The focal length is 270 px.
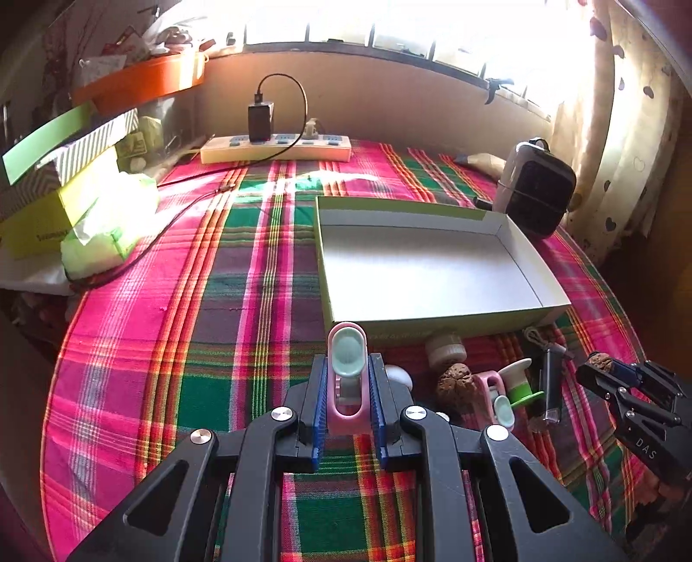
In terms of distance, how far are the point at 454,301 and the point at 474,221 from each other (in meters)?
0.126

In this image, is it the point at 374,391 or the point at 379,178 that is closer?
the point at 374,391

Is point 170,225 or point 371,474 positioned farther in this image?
point 170,225

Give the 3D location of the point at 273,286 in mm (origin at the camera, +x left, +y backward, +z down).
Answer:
(57, -208, -6)

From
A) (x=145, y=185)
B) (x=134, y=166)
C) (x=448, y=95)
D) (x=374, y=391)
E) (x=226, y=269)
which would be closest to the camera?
(x=374, y=391)

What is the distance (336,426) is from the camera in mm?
95

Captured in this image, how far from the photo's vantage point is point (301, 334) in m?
0.184

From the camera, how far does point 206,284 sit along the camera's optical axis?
202 mm

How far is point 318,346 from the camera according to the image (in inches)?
7.05

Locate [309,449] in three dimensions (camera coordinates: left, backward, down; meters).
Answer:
(0.010, -0.064, 0.043)

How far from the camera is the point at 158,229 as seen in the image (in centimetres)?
23.8

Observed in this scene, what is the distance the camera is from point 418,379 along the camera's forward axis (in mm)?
172

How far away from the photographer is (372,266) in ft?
0.769

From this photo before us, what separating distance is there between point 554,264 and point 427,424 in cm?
37.0

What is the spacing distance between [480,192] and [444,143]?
0.770ft

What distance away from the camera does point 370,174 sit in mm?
370

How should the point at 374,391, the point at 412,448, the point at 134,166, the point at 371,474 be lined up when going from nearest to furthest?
the point at 412,448 → the point at 374,391 → the point at 371,474 → the point at 134,166

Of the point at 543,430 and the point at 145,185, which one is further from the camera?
the point at 145,185

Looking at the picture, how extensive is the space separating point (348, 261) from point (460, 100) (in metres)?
0.548

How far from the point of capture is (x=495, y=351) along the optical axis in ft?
0.630

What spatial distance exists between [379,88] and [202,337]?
584 mm

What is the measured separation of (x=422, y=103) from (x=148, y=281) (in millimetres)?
617

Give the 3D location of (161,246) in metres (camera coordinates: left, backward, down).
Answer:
(0.189, -0.223, -0.049)
